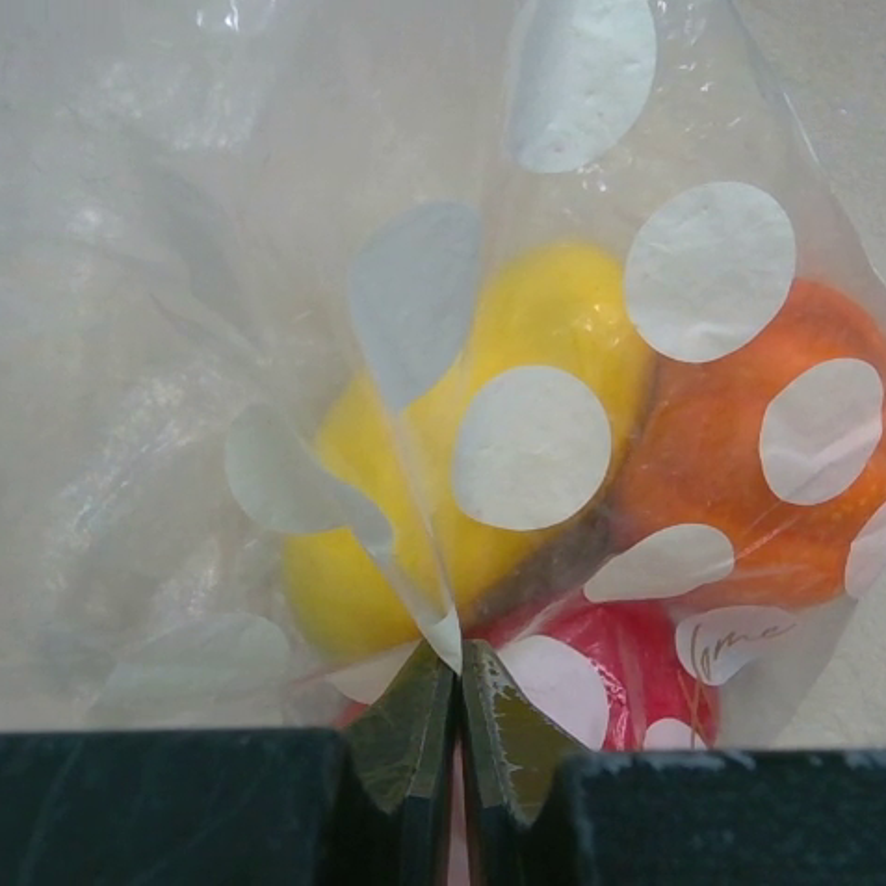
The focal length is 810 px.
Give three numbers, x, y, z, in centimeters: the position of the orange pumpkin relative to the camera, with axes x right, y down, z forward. (4.2, 0.6, 15.0)
